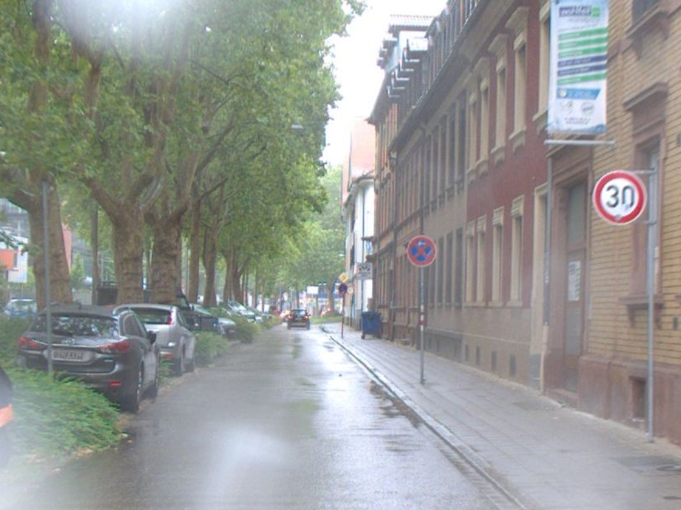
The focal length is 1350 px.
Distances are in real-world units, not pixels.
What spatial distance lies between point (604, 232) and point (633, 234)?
5.19 ft

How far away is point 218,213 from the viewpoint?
71.8m

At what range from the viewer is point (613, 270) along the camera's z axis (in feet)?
61.2

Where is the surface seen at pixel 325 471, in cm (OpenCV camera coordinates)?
(-15, 205, 1333)

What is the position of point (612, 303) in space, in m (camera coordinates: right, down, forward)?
(3.77, 0.64, 18.78)

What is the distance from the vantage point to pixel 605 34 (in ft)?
61.6

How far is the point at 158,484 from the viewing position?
495 inches

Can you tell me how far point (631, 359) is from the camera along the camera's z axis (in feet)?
58.4

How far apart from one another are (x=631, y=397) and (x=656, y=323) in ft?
6.69

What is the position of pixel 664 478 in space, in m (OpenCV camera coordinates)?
(3.06, 2.01, 12.72)

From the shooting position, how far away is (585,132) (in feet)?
61.3

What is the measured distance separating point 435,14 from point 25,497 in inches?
283

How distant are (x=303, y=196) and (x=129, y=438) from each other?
196 feet

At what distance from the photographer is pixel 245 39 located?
37162 mm

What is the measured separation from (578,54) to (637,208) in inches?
153

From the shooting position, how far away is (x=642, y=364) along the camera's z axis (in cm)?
1733

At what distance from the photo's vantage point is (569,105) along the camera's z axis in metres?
18.7

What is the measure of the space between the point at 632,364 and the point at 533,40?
10.1 meters
